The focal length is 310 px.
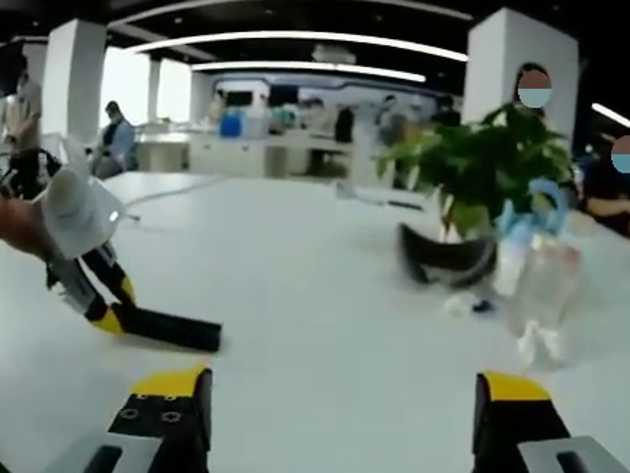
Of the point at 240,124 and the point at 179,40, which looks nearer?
the point at 240,124

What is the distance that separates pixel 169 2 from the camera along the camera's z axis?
9.106 feet

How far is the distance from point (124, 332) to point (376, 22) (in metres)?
4.688

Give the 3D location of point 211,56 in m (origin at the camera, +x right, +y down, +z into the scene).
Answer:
(-2.001, -3.329, 4.819)

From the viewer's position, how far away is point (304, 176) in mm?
4714

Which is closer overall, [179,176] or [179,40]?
[179,176]

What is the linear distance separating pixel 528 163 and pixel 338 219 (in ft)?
1.568

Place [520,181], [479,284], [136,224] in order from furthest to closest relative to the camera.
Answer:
[136,224]
[479,284]
[520,181]

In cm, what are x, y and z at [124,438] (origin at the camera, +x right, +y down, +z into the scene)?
(-5.1, 5.3, 5.6)

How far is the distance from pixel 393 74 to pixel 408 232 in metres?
5.189

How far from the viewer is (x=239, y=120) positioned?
337.5cm

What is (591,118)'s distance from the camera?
84.27 inches

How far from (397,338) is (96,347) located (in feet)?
1.206

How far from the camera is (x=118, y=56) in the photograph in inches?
148.14

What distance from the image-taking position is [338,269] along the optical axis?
1.699 ft

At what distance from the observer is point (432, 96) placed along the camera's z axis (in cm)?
459.4

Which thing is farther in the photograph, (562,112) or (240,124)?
(240,124)

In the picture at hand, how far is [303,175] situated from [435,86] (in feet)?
9.318

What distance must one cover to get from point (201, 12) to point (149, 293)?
460.9 centimetres

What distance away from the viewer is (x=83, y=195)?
0.200m

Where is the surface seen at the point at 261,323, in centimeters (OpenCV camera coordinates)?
(-6.8, 10.9, 37.1)

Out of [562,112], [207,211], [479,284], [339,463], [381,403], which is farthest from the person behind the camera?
[562,112]

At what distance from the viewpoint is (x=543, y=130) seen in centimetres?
40.9
